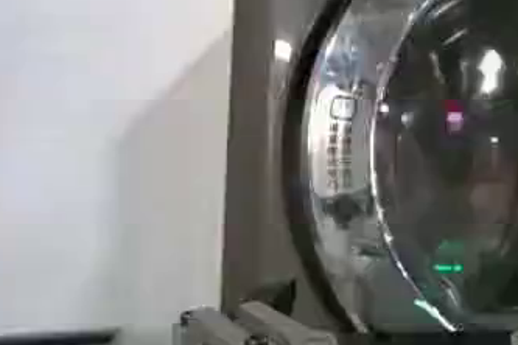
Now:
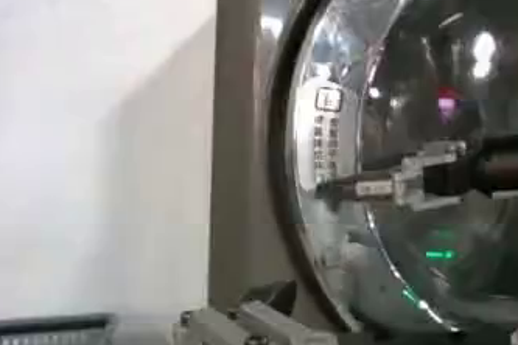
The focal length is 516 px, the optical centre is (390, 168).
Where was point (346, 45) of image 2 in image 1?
[359, 56]
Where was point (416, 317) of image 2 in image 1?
[426, 326]
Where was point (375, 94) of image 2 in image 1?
[385, 109]
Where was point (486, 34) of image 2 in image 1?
[493, 50]
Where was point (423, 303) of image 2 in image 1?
[435, 313]
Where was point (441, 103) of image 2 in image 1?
[450, 117]
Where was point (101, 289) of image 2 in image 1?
[107, 306]
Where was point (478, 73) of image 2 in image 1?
[485, 88]
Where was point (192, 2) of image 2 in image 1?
[202, 21]
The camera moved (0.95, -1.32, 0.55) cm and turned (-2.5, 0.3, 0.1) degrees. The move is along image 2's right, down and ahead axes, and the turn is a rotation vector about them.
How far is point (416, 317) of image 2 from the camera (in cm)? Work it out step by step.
In image 1: (426, 326)
Lens distortion: small
With the camera's turn undone = (426, 326) rotated by (2.5, -0.3, -0.1) degrees = (423, 302)
Parallax in y = 302 - 317 = -15 px
Pixels from centre = 302 - 168 = 134 px
Depth = (focal length · move down - pixels from centre · move ahead) / parallax = (516 · (-1.32) - 134 · 0.55) / (-15) = (-681.12 - 73.7) / (-15) = -754.82 / (-15) = 50.3 cm
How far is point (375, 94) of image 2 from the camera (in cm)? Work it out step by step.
In image 1: (385, 109)
Lens distortion: small
With the camera's turn undone = (385, 109) rotated by (2.5, -0.3, -0.1) degrees = (382, 86)
Parallax in y = 86 - 94 = -8 px, too small to triangulate
Depth ≈ 52.8 cm
